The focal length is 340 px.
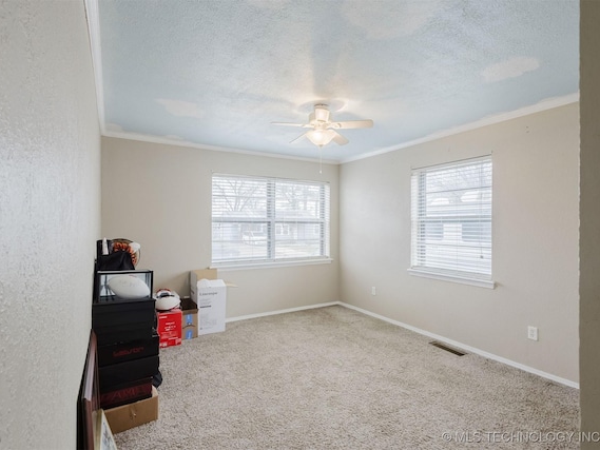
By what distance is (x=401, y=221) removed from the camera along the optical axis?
174 inches

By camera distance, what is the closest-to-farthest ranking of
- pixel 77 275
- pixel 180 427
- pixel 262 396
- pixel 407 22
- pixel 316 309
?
pixel 77 275 < pixel 407 22 < pixel 180 427 < pixel 262 396 < pixel 316 309

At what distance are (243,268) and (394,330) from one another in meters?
2.18

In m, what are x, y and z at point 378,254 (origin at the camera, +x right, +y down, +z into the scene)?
(1.12, 0.42, 4.81)

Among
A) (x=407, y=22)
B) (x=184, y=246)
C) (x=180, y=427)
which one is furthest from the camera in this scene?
(x=184, y=246)

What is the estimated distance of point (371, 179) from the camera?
490 centimetres

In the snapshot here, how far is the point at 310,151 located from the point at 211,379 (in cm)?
316

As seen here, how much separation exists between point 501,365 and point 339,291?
2676mm

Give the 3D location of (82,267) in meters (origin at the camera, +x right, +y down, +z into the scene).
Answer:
(-0.96, 0.19, 1.48)

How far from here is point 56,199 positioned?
2.65ft

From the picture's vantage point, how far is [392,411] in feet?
8.07

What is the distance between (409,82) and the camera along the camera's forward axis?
2.51 m

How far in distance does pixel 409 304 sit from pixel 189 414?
2.95 m

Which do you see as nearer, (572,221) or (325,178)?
(572,221)

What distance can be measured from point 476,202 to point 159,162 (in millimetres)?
3723

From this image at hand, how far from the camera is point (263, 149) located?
15.3ft

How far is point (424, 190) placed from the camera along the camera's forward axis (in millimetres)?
4180

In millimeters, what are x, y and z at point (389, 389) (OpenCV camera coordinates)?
(738, 1354, 2770)

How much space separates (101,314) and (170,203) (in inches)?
94.0

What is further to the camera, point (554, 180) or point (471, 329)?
point (471, 329)

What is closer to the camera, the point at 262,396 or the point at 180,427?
the point at 180,427

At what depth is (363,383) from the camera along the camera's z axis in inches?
113

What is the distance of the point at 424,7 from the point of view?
166cm
